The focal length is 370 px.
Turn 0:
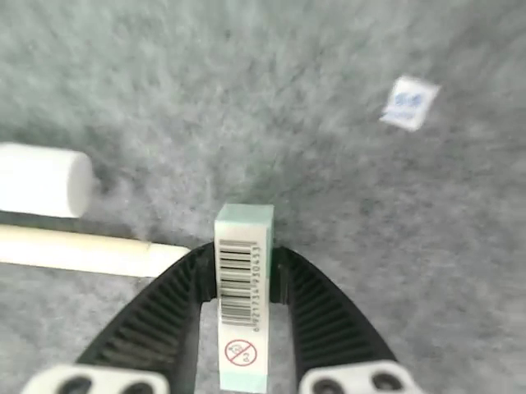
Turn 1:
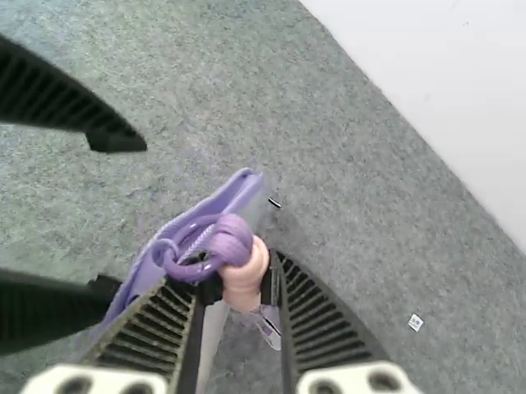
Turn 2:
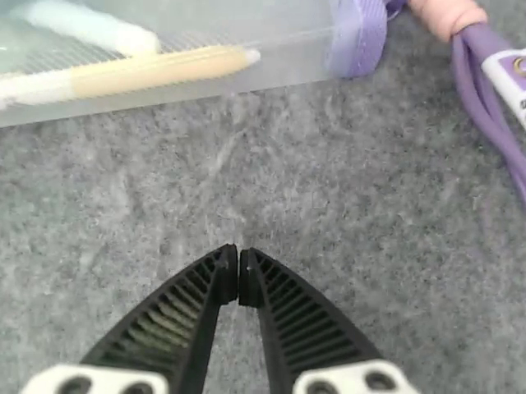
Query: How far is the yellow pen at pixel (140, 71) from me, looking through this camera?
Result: About 0.132 meters from the camera.
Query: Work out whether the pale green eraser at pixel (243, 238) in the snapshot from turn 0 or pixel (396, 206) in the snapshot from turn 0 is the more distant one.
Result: Pixel (396, 206) in the snapshot from turn 0 is the farther one.
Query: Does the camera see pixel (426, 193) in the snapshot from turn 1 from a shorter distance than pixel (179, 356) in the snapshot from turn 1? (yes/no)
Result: no
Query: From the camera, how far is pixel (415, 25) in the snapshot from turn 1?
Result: I'd estimate 0.420 meters.
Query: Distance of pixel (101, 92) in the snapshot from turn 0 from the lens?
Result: Roughly 0.124 meters.
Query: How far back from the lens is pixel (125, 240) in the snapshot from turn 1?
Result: 0.344 meters from the camera.
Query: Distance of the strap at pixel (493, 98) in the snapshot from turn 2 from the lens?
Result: 0.131 meters, roughly.
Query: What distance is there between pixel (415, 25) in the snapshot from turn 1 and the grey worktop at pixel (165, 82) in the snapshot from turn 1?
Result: 0.289 meters or so.
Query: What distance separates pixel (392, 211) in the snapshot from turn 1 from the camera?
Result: Around 0.421 meters.
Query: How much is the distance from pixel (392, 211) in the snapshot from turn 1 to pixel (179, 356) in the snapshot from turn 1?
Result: Roughly 0.376 meters.
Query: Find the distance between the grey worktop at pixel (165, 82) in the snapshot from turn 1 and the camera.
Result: 0.422 meters, roughly.
